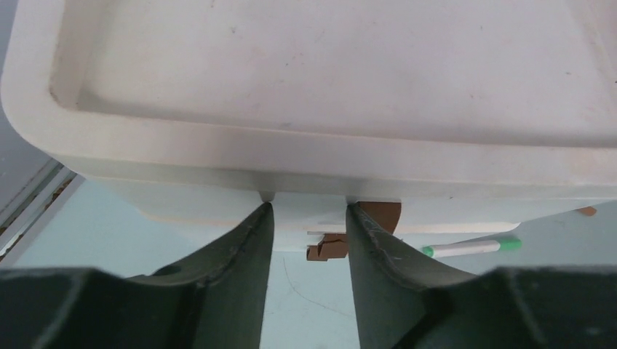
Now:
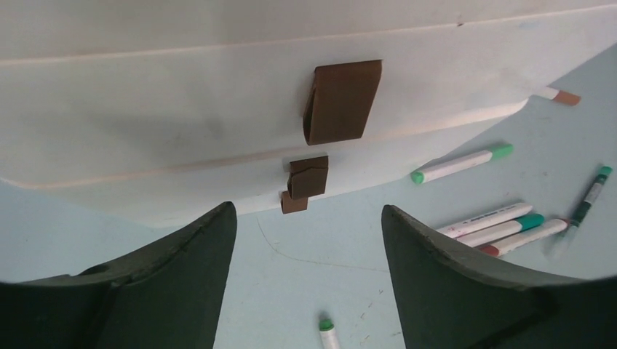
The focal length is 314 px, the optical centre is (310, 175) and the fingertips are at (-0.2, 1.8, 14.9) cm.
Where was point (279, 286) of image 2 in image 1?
[289, 319]
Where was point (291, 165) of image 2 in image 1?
[324, 235]
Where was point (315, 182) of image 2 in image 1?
[340, 250]
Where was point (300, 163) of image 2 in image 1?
[331, 235]
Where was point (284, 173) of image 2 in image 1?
[317, 237]
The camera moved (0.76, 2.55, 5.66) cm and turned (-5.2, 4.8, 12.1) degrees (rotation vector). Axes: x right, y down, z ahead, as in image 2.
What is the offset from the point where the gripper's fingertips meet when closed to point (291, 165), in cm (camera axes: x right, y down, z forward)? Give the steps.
In image 1: (324, 235)
Lens distortion: small
Corrected for the turn = (324, 235) rotated by (5.2, -4.8, -12.1) degrees = (307, 205)
Shift in y = 205 - 165 = 40 px
Pixels from centre = 205 - 175 = 30 px
Depth = (focal length * move down - pixels from centre * move ahead) / shift = (314 * 2.55 - 30 * 5.66) / 40 = (800.7 - 169.8) / 40 = 630.9 / 40 = 15.8 cm
Right of the camera = (x - centre x) * depth / focal length = (291 - 310) * 15.8 / 314 = -1.0 cm
Down from the camera = (y - centre y) * depth / focal length = (165 - 175) * 15.8 / 314 = -0.5 cm
Offset = (right, down, depth) - fingertips = (-1.0, -0.5, 15.8) - (-0.2, 1.8, 14.9) = (-0.8, -2.3, 0.9) cm
Would closing now pinch that exact spot? no
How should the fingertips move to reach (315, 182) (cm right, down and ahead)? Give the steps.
In image 1: (340, 250)
Lens distortion: small
Corrected for the turn = (340, 250) rotated by (5.2, -4.8, -12.1) degrees = (325, 215)
Shift in y = 215 - 182 = 33 px
Pixels from centre = 215 - 175 = 40 px
Depth = (focal length * move down - pixels from centre * move ahead) / shift = (314 * 2.55 - 40 * 5.66) / 33 = (800.7 - 226.4) / 33 = 574.3 / 33 = 17.4 cm
Right of the camera = (x - centre x) * depth / focal length = (315 - 310) * 17.4 / 314 = 0.3 cm
Down from the camera = (y - centre y) * depth / focal length = (182 - 175) * 17.4 / 314 = 0.4 cm
Offset = (right, down, depth) - fingertips = (0.3, 0.4, 17.4) - (-0.2, 1.8, 14.9) = (0.5, -1.4, 2.5) cm
Would closing now pinch that exact spot? no
